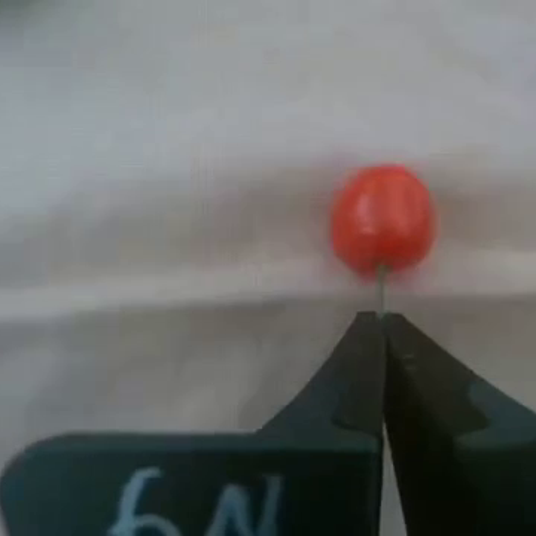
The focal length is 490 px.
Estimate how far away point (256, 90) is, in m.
0.128
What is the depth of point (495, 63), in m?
0.141
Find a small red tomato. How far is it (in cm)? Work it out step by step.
Location: (381, 219)
Edges: (330, 229), (433, 208)
Size in the image = sqrt((433 - 330)^2 + (229 - 208)^2) = 105 px
Physical size: about 2.4 cm
Depth = focal length * physical size / size in the image = 490 * 2.4 / 105 = 11.2 cm
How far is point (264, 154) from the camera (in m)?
0.124
